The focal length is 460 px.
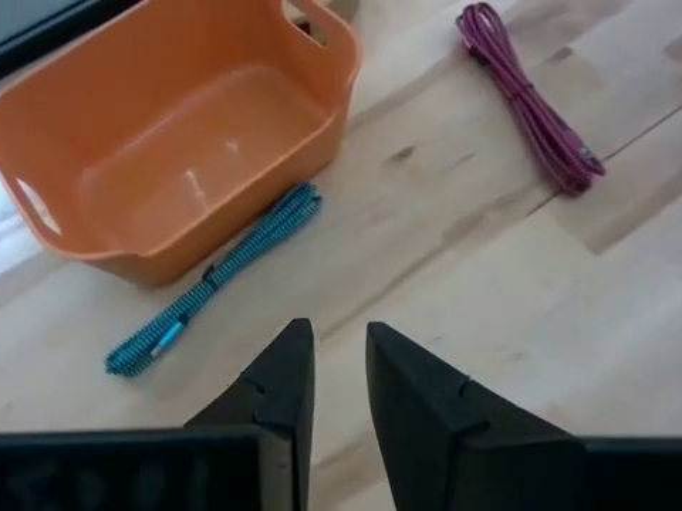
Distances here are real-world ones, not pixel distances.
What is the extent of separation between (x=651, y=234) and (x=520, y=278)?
84 millimetres

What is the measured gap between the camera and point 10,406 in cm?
26.1

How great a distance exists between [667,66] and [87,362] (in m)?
0.438

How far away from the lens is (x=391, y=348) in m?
0.090

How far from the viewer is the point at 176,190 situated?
31.4cm

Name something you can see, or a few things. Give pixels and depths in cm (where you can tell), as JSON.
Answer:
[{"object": "bin", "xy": [169, 142], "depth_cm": 33.0}, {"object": "teal cable", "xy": [215, 277]}]

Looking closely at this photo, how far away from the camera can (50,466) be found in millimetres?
33

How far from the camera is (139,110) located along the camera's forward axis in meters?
0.322

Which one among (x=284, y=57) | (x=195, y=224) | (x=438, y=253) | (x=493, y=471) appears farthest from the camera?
(x=284, y=57)

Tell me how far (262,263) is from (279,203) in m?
0.040

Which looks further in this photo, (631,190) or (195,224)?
(631,190)

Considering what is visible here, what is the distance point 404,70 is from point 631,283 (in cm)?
21.0

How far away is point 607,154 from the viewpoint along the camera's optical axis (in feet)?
1.032

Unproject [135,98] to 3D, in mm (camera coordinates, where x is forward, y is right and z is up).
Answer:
(315, -146, 112)

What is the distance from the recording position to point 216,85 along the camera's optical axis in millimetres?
345

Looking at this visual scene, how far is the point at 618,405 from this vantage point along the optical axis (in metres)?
0.252

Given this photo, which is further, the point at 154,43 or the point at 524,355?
the point at 154,43

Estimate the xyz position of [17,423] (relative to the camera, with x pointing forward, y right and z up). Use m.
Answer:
(0.257, -0.194, -0.101)
